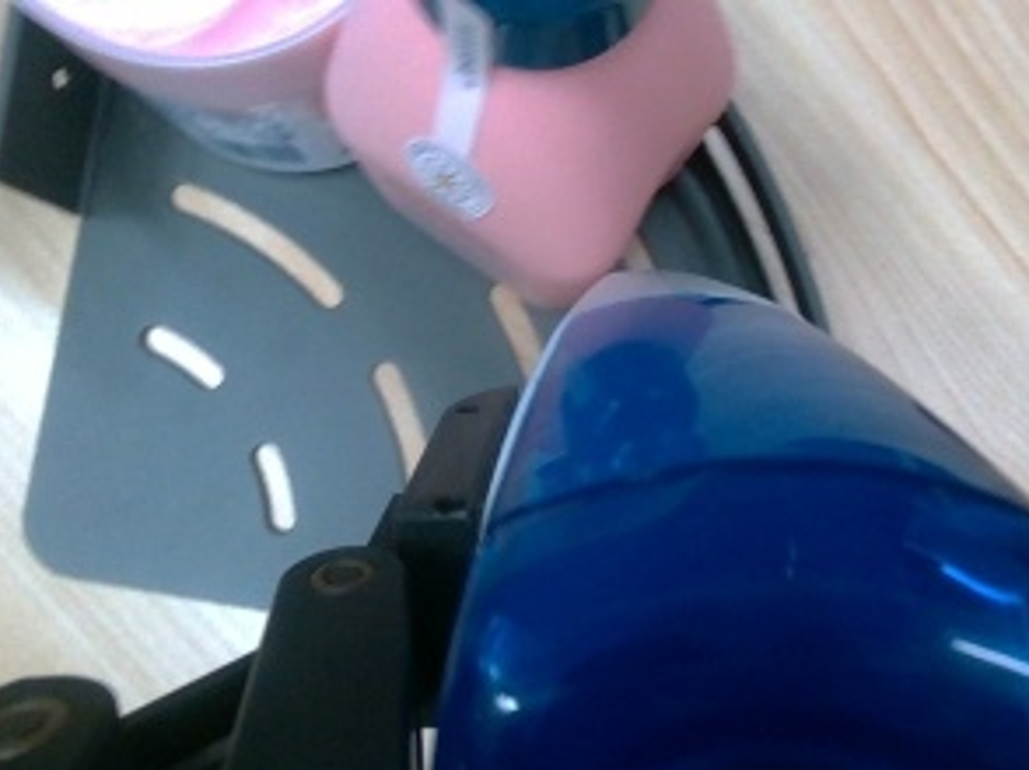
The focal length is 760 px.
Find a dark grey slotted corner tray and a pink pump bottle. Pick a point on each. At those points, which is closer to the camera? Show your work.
Dark grey slotted corner tray: pixel (148, 516), depth ≈ 21.3 cm
Pink pump bottle: pixel (523, 110), depth ≈ 11.5 cm
Comparison: 11.5 < 21.3
Answer: pink pump bottle
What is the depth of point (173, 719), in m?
0.071
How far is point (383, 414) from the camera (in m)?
0.218
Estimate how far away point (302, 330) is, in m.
0.216
